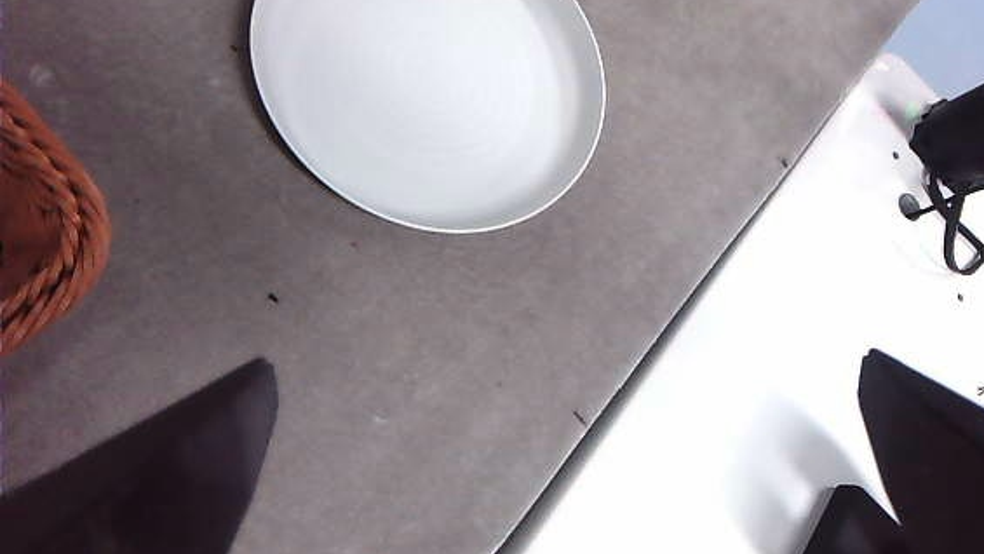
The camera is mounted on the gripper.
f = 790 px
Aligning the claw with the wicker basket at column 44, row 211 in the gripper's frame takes 18.5 centimetres left and 3.5 centimetres down.
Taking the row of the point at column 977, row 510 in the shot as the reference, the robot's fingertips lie above it.
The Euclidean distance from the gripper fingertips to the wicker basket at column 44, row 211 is 24.3 centimetres.
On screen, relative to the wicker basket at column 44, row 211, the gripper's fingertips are lower.
